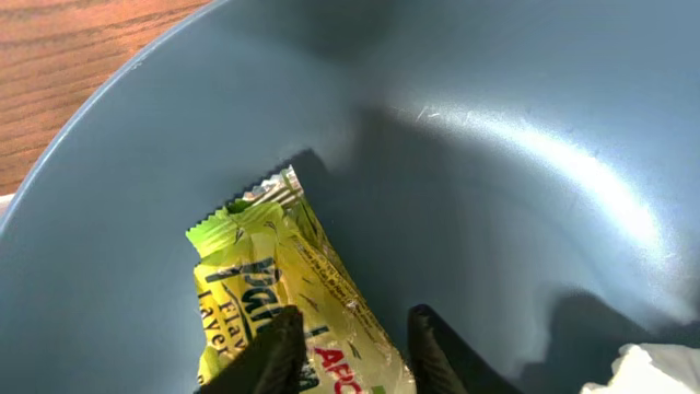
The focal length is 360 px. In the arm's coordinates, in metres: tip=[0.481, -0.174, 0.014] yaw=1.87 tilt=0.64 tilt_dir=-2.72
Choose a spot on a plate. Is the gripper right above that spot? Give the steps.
Plate: at (493, 164)
Spot straight below the gripper: (349, 323)
Offset right in the picture ≈ 0.041 m
Offset up in the picture ≈ 0.045 m
Picture right, in the arm's axes = (cos(yaw), sin(yaw)) = (cos(1.87), sin(1.87)) = (-0.295, 0.956)
Picture up, in the arm's axes = (-sin(yaw), cos(yaw)) = (-0.956, -0.295)
Move = offset right * picture right + offset up * picture up = 0.041 * (-0.295, 0.956) + 0.045 * (-0.956, -0.295) = (-0.055, 0.026) m
Target = tip + move = (0.481, -0.174) + (-0.055, 0.026) = (0.426, -0.148) m
Distance to move = sqrt((-0.055)^2 + 0.026^2) = 0.061 m
Lined up (within 0.02 m)? 0.061 >= 0.02, so no
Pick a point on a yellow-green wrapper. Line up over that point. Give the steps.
Yellow-green wrapper: at (291, 286)
Spot straight below the gripper: (349, 323)
Offset right in the picture ≈ -0.015 m
Offset up in the picture ≈ 0.010 m
Picture right, in the arm's axes = (cos(yaw), sin(yaw)) = (cos(1.87), sin(1.87)) = (-0.295, 0.956)
Picture up, in the arm's axes = (-sin(yaw), cos(yaw)) = (-0.956, -0.295)
Move = offset right * picture right + offset up * picture up = -0.015 * (-0.295, 0.956) + 0.010 * (-0.956, -0.295) = (-0.005, -0.017) m
Target = tip + move = (0.481, -0.174) + (-0.005, -0.017) = (0.476, -0.191) m
Distance to move = sqrt((-0.005)^2 + (-0.017)^2) = 0.018 m
Lined up before the move (within 0.02 m)? 0.018 < 0.02, so yes
